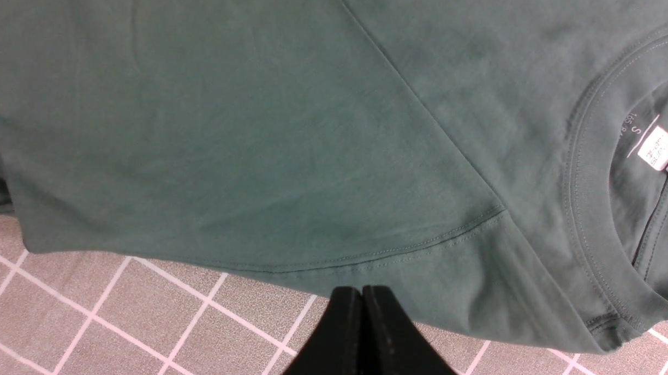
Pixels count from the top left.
Q1. I'm checking: the spot at pixel 60,336 further than 69 cm from the camera? (yes/no)
A1. No

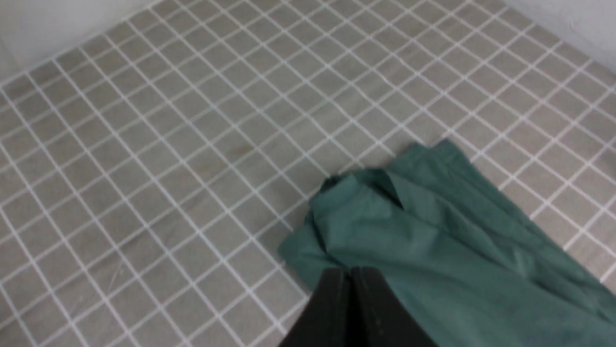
Q2. I'm checking: the spot at pixel 256,267 further than 26 cm from the camera? (yes/no)
A2. Yes

